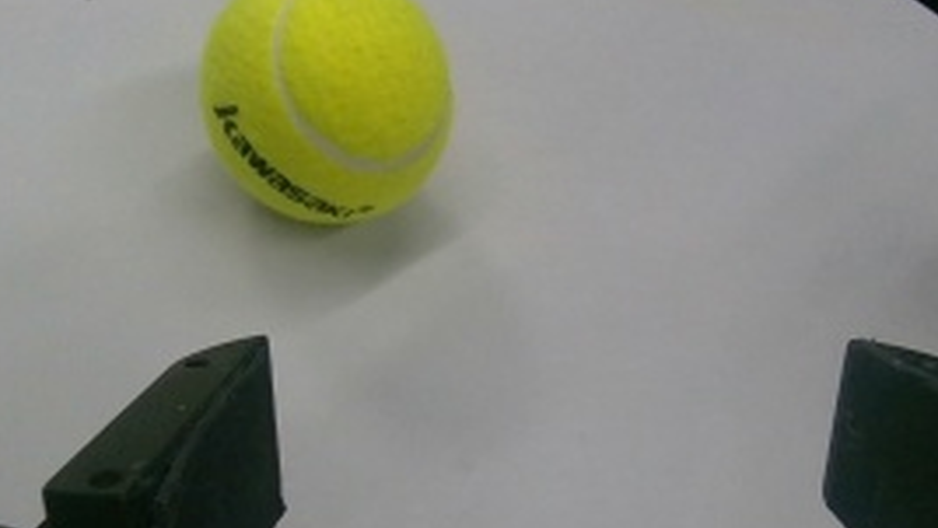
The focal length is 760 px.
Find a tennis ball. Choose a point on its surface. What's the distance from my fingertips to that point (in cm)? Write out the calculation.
Where the fingertips would meet: at (544, 388), depth ≈ 11.2 cm
Tennis ball: at (323, 92), depth ≈ 17.7 cm
Ahead = object depth − fingertip depth = 17.7 − 11.2 = 6.5 cm
Right of the fingertips ≈ -4.6 cm
Down from the fingertips ≈ -6.8 cm
Total distance = √(ahead² + right² + down²) = √(6.5² + (-4.6)² + (-6.8)²) = 10.5 cm
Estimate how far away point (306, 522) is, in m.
0.180
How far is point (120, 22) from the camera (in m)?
0.249
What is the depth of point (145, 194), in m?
0.216
